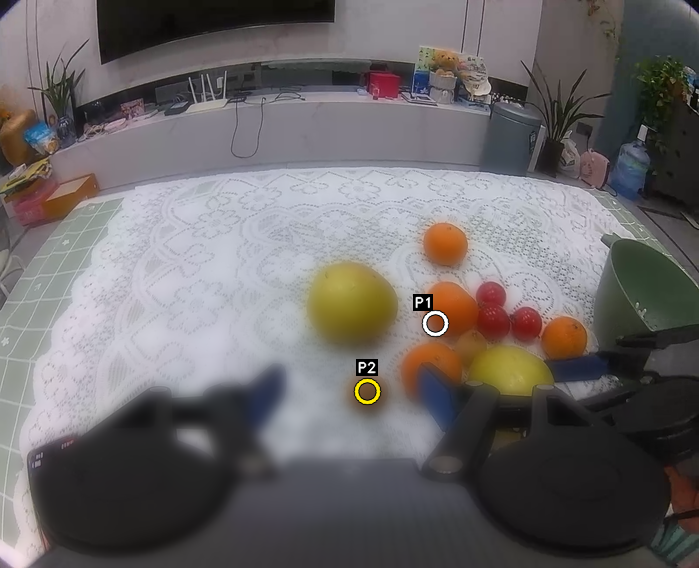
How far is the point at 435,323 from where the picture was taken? It's about 25 centimeters away.
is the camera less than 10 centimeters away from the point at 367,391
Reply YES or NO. NO
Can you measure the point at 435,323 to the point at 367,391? Approximately 8 centimeters.
